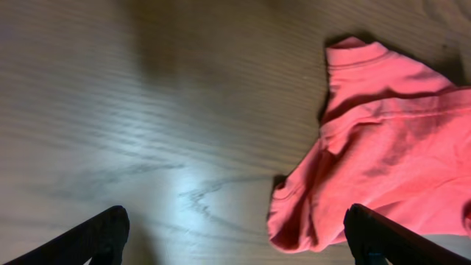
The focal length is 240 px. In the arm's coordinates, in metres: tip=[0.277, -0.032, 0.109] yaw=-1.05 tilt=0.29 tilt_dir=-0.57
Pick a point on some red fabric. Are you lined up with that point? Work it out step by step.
Red fabric: pixel (386, 162)
Where the gripper would land: (199, 128)
Error right in the image ≈ 0.158 m
Error up in the image ≈ -0.027 m
Image right, in the arm's axes = (cos(yaw), sin(yaw)) = (cos(-1.05), sin(-1.05)) = (0.498, -0.867)
Image up, in the arm's axes = (-sin(yaw), cos(yaw)) = (0.867, 0.498)
Move = error right × image right + error up × image up = 0.158 × (0.498, -0.867) + (-0.027) × (0.867, 0.498) = (0.055, -0.150) m
Target = tip + move = (0.277, -0.032) + (0.055, -0.150) = (0.332, -0.182) m
Distance to move = √(0.055² + (-0.150)²) = 0.160 m
Lined up (within 0.02 m)? 0.160 ≥ 0.02, so no
